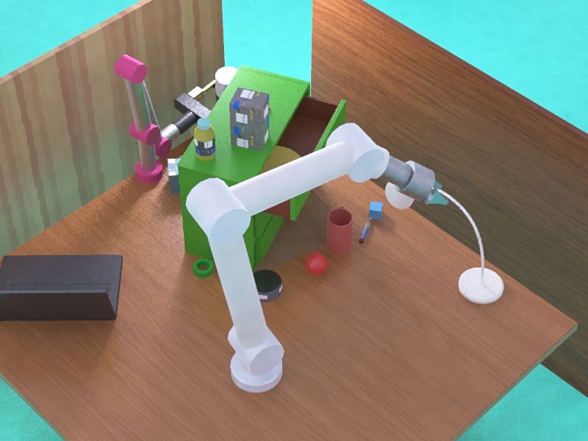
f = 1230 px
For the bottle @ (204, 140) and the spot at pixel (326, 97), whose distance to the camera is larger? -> The spot at pixel (326, 97)
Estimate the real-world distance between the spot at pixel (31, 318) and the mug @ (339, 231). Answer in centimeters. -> Approx. 80cm
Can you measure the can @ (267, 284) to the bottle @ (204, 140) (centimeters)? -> Approx. 41cm
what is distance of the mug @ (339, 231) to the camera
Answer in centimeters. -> Approx. 316cm
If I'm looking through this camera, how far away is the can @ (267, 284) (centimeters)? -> Approx. 310cm
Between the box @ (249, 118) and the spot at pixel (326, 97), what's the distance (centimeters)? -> Approx. 90cm
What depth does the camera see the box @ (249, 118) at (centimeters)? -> Approx. 296cm
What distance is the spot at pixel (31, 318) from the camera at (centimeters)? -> Approx. 305cm
